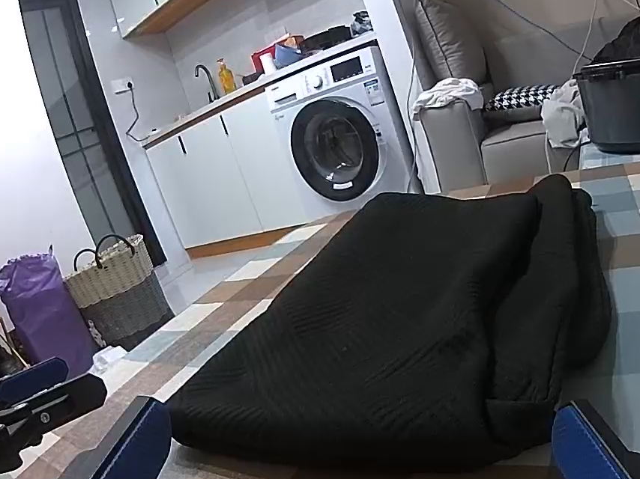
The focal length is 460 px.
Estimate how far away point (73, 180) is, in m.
2.50
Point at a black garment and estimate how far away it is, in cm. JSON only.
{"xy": [426, 342], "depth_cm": 27.8}
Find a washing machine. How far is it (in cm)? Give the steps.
Location: (339, 123)
Edge pixels: (286, 154), (401, 116)
Size in pixels = sqrt((401 - 286)^2 + (154 - 116)^2) = 121 px
True size ≈ 67.8 cm
Depth = focal length * true size / size in pixels = 460 * 67.8 / 121 = 257.8 cm
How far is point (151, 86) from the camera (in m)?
2.92
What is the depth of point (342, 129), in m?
2.44
